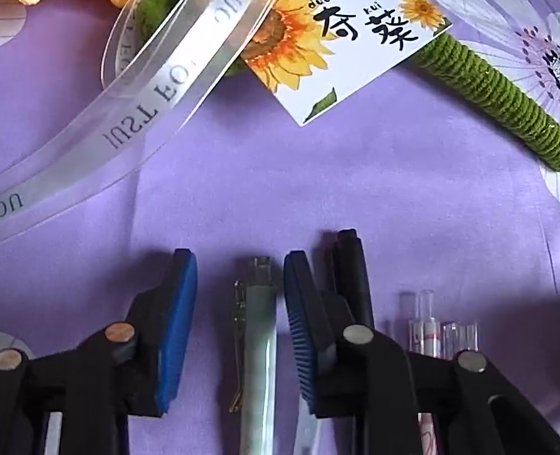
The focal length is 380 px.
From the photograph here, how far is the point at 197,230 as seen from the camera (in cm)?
13.2

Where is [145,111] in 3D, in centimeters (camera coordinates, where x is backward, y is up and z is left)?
(-10.7, 3.5, 4.1)

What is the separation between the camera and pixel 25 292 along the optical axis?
0.111 m

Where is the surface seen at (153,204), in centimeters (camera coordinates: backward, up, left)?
(-13.2, 0.8, 4.6)

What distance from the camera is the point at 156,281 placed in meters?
0.123

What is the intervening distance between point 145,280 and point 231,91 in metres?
0.086

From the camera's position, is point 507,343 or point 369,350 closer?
point 369,350

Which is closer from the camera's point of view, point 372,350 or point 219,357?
point 372,350

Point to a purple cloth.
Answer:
(369, 196)

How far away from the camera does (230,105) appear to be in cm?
15.1

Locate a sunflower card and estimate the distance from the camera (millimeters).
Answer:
[336,33], 140 millimeters

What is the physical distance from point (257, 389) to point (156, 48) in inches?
4.33

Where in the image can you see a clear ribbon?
(146, 107)

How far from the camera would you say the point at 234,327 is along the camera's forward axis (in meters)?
0.124

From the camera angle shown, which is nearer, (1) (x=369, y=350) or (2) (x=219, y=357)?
(1) (x=369, y=350)

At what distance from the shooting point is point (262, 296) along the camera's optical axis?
0.126 meters

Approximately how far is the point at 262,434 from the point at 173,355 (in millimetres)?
49

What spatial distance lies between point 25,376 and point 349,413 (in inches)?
2.68

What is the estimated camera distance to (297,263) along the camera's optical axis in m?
0.115

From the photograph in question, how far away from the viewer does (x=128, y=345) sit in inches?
2.99
